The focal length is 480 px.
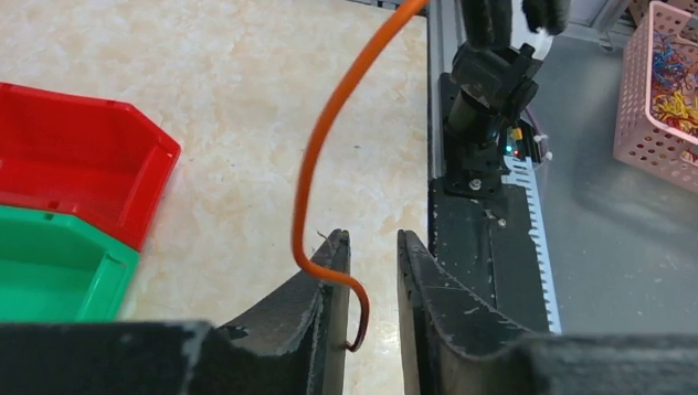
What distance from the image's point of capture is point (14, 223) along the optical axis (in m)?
0.368

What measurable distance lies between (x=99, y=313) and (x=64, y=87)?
294mm

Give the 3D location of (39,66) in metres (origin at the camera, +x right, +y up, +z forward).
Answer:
(-0.350, 0.149, 0.548)

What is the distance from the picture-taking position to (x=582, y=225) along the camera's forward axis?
54.1 cm

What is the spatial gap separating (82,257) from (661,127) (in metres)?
0.609

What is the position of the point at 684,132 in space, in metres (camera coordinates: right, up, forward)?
(0.389, 0.075, 0.528)

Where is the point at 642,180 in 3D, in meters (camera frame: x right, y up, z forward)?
(0.380, 0.022, 0.595)

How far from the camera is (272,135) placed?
1.796ft

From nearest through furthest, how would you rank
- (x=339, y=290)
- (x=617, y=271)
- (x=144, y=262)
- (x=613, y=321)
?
(x=339, y=290)
(x=144, y=262)
(x=613, y=321)
(x=617, y=271)

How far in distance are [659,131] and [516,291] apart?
0.267 meters

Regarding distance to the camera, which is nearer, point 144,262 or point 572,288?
point 144,262

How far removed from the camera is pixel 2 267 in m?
0.419

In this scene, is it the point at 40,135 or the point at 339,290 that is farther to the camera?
the point at 40,135

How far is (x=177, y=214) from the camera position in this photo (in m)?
0.474

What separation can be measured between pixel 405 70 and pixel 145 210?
0.385 metres

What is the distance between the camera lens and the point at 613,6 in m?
0.745

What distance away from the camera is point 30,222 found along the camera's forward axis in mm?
365

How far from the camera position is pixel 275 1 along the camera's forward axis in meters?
0.683

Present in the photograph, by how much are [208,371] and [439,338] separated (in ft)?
0.137

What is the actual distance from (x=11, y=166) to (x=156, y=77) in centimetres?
17.6

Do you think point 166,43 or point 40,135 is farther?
point 166,43

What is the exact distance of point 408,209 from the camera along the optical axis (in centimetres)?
52.1

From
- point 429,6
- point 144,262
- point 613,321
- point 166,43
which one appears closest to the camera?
point 144,262
